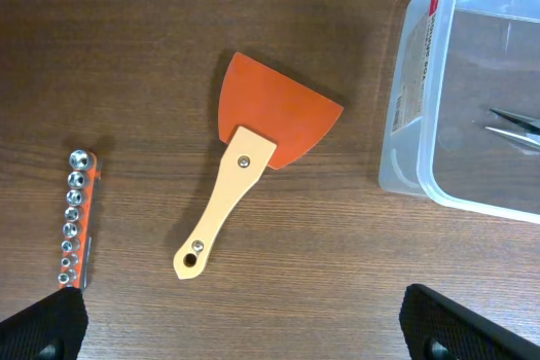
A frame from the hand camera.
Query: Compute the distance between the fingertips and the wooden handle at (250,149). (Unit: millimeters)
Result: 180 millimetres
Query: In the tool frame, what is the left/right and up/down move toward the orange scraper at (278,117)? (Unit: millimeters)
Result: 26 millimetres right, 3 millimetres up
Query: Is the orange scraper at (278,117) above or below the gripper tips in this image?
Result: above
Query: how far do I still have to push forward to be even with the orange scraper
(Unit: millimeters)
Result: 193 millimetres
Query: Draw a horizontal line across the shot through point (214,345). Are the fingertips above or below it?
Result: above
